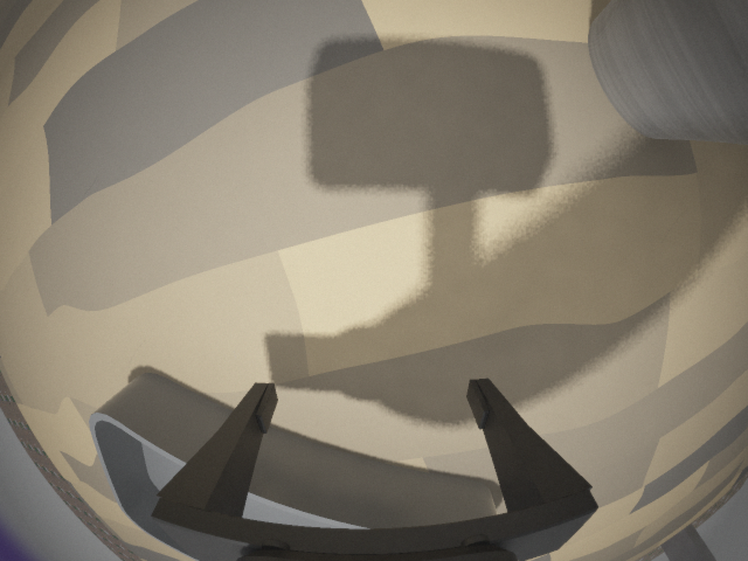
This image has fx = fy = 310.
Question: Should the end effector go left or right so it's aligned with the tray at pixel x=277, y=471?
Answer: left

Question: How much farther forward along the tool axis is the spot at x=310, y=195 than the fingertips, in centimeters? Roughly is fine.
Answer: 2

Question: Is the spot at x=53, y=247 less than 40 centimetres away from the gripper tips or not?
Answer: yes

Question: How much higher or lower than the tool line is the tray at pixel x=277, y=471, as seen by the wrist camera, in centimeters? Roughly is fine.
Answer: 3 down

